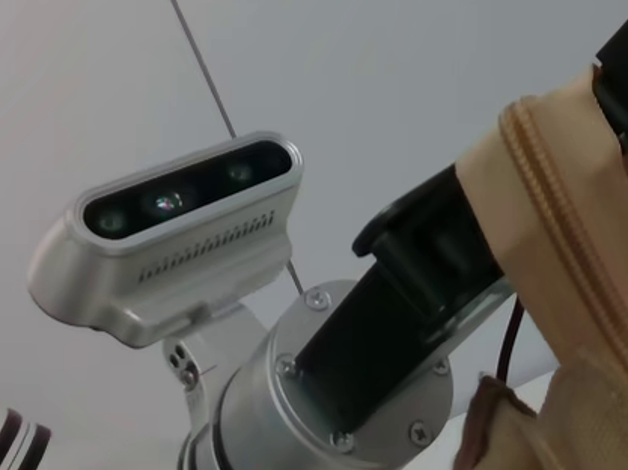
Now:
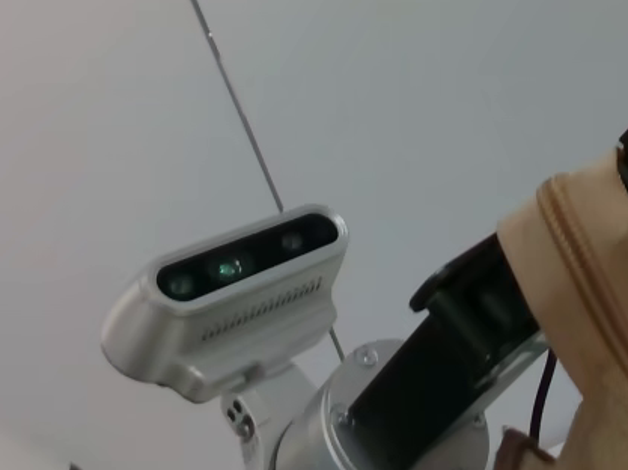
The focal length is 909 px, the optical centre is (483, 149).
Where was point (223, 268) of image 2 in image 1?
[161, 202]
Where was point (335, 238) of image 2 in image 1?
[288, 168]
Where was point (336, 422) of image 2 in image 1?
[282, 373]
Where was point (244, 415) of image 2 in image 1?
[188, 361]
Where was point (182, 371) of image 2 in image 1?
[118, 314]
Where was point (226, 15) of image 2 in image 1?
out of view
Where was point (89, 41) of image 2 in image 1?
out of view
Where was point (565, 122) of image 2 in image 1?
[536, 59]
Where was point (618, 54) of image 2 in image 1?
out of view
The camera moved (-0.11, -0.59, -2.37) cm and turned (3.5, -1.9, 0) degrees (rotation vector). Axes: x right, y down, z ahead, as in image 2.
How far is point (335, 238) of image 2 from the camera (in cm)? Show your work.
Match in image 1: (288, 168)
Lens distortion: small
With the camera's turn undone = (288, 168) rotated by (-3.5, 1.9, 0) degrees = (319, 223)
Parallax in x = 319 - 335 = -16 px
Pixels from centre = 319 - 483 = -164 px
Depth = (focal length × move right - pixels from centre × move ahead) / parallax = (909 × (-0.11) - (-164) × (-2.37)) / (-16) = (-99.99 - 388.68) / (-16) = -488.67 / (-16) = 30.5 cm
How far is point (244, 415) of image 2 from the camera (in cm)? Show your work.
Match in image 1: (188, 361)
Lens distortion: small
With the camera's turn undone = (188, 361) rotated by (-3.5, 1.9, 0) degrees = (216, 418)
Parallax in x = 216 - 244 = -28 px
Pixels from centre = 216 - 483 = -267 px
Depth = (focal length × move right - pixels from centre × move ahead) / parallax = (909 × (-0.11) - (-267) × (-2.37)) / (-28) = (-99.99 - 632.79) / (-28) = -732.78 / (-28) = 26.2 cm
